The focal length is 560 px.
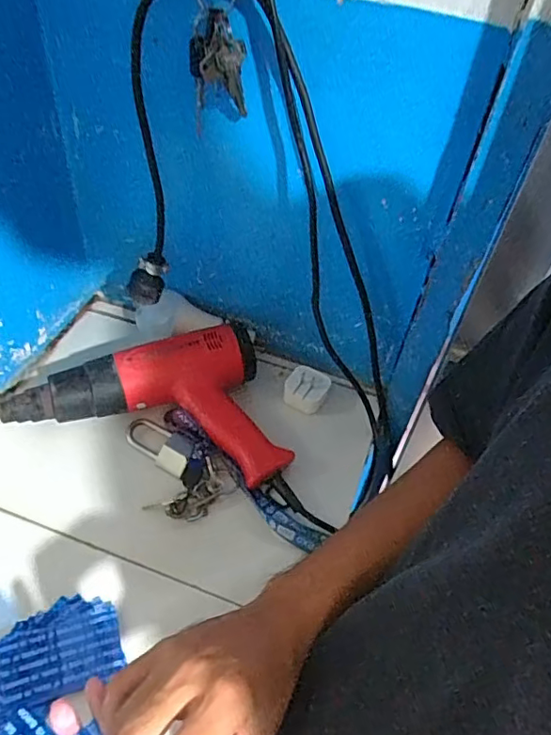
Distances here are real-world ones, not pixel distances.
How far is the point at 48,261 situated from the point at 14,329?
0.347 feet

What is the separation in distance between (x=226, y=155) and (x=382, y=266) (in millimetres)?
185

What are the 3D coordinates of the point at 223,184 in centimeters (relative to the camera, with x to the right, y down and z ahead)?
(-5.2, -18.0, 55.6)

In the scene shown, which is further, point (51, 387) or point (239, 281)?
point (239, 281)

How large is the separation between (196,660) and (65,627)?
0.721 ft

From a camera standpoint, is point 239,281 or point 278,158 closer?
point 278,158

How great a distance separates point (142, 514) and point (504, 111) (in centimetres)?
45.7

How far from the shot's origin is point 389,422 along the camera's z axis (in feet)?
2.162

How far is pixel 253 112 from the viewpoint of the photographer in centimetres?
48.6

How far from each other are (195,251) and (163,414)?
0.622ft

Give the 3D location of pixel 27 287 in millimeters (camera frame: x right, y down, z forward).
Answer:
(-286, -92, 641)

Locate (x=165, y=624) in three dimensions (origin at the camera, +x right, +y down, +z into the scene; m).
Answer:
(-0.095, 0.221, 0.472)

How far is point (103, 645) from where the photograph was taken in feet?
1.479

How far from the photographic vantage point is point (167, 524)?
1.751 feet

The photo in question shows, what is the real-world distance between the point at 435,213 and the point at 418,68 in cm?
12.0

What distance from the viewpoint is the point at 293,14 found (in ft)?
1.356

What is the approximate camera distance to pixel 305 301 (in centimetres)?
64.2

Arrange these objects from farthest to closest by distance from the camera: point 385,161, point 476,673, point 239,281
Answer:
point 239,281, point 385,161, point 476,673

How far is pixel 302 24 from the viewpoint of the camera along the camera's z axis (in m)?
0.418

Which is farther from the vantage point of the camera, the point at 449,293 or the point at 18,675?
the point at 449,293

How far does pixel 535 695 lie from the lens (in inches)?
10.62

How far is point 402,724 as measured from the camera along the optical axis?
0.287 metres

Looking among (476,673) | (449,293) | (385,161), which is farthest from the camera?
(449,293)
